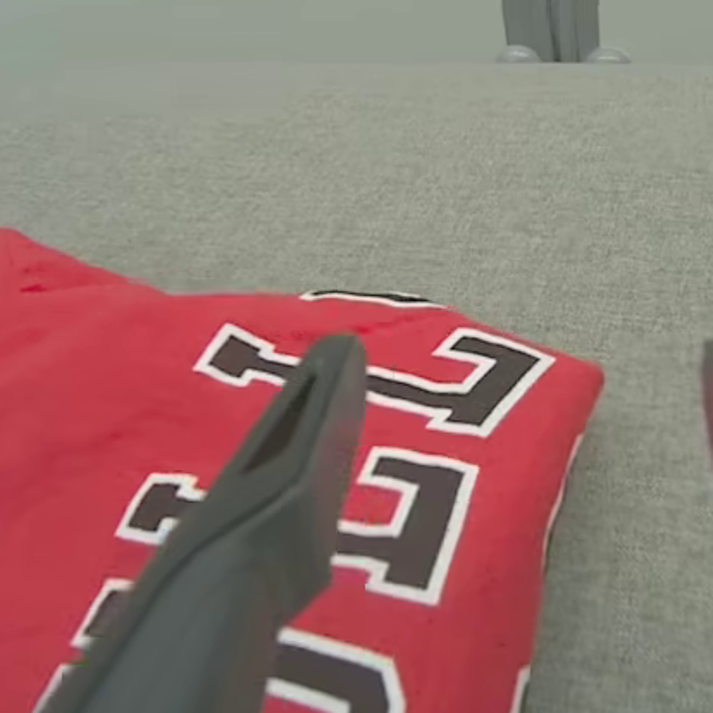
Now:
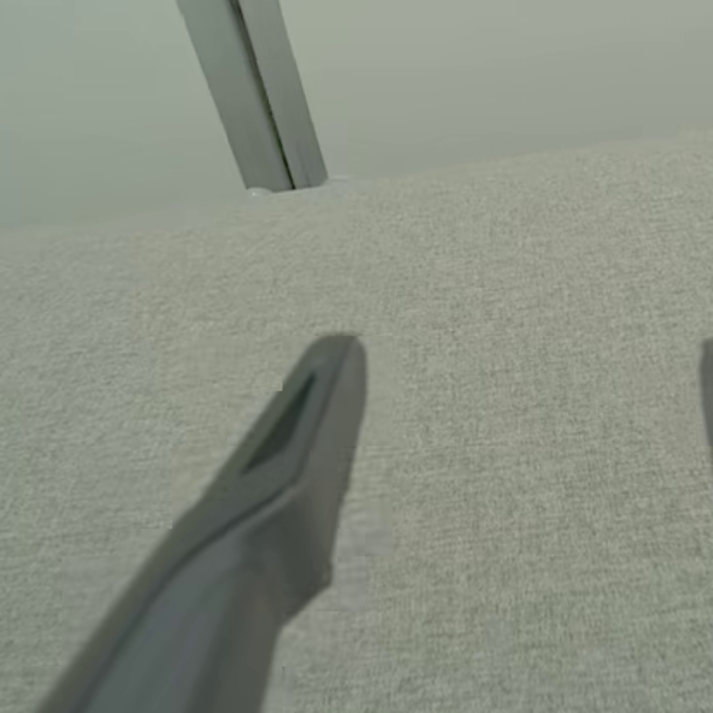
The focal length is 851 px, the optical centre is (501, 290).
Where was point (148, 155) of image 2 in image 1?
out of view
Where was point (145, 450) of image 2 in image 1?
hidden
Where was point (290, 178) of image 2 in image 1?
[556, 34]
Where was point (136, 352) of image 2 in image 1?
[444, 262]
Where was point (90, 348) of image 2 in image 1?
[383, 243]
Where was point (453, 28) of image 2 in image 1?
out of view
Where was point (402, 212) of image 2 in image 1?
out of view
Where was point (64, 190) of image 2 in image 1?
[313, 12]
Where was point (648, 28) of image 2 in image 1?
out of view
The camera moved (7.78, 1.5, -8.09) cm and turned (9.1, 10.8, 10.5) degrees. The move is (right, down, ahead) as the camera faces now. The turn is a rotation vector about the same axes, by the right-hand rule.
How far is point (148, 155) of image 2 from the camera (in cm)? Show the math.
Same point in image 1: out of view, so can't triangulate
Depth ~ 72.8 cm
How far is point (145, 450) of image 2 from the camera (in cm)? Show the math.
Same point in image 1: hidden, so can't triangulate
Depth ~ 27.3 cm
